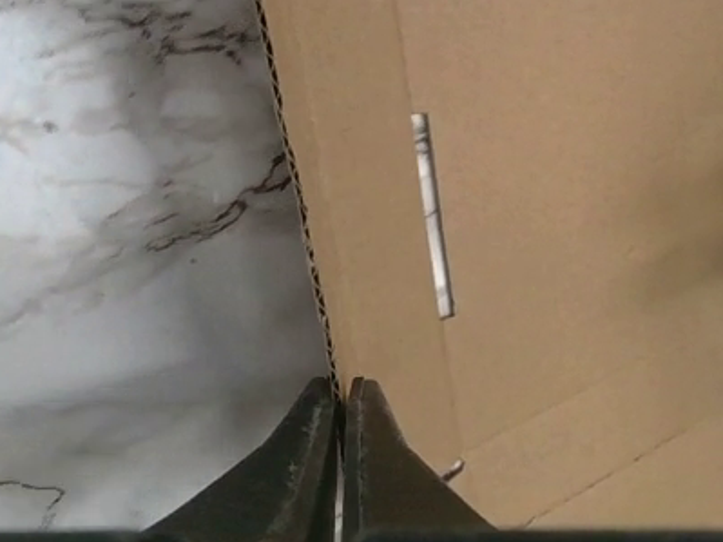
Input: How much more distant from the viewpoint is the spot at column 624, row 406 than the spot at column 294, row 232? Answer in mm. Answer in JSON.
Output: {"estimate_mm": 63}
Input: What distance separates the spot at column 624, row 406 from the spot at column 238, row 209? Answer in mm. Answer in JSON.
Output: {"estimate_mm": 134}
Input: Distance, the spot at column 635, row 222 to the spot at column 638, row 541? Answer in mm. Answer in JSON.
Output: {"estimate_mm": 194}
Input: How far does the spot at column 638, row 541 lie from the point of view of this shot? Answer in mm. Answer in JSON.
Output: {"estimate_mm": 33}
